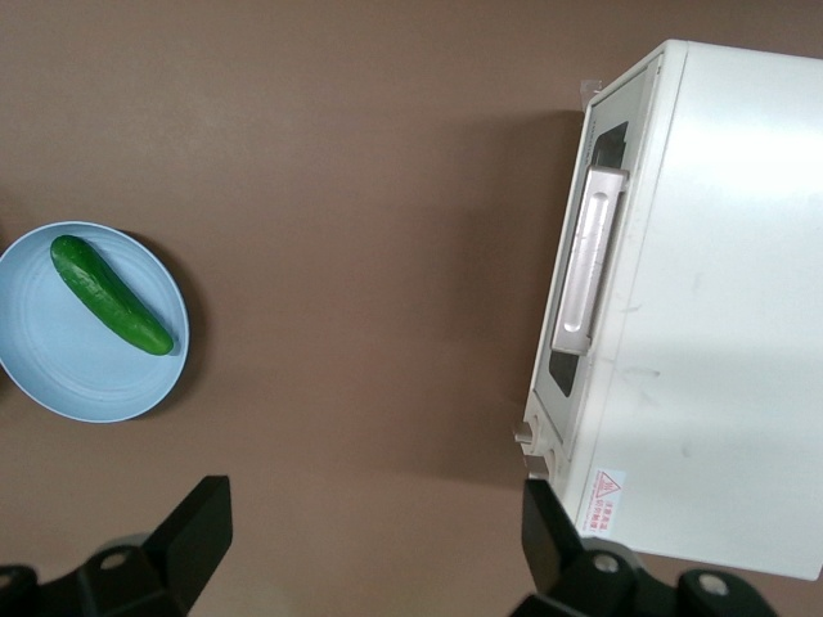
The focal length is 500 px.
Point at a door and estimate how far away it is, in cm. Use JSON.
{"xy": [562, 373], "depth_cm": 43.5}
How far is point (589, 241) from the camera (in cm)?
34.9
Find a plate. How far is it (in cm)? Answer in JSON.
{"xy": [77, 373], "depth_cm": 57.4}
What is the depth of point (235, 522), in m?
0.614
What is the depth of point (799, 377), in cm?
34.4
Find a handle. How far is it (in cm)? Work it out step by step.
Location: (585, 270)
Edges: (568, 352), (609, 168)
Apparent size = √((609 − 568)² + (352 − 168)²) = 189 px
Actual size ≈ 13.3 cm
Depth = focal length × actual size ÷ apparent size = 500 × 13.3 ÷ 189 = 35.2 cm
